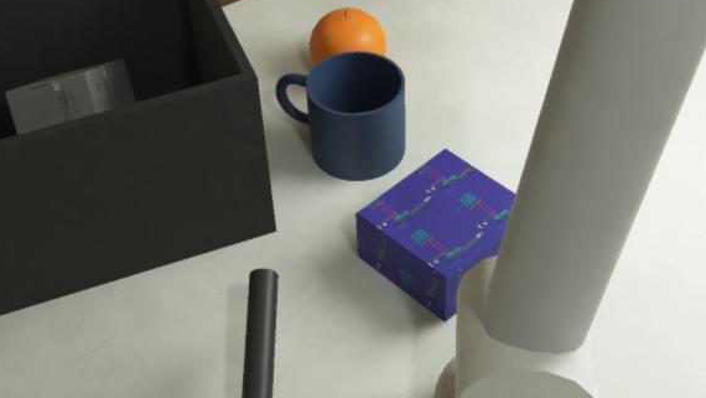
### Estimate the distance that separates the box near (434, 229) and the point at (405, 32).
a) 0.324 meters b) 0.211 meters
a) 0.324 meters

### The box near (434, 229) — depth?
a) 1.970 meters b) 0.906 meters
b) 0.906 meters

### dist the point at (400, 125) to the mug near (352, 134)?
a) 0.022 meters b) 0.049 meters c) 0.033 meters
b) 0.049 meters

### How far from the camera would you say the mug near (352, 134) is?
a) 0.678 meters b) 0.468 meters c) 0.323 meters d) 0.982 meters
d) 0.982 meters

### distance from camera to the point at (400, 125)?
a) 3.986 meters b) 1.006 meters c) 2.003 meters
b) 1.006 meters

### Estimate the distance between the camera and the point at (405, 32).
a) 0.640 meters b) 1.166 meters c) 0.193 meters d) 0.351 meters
b) 1.166 meters

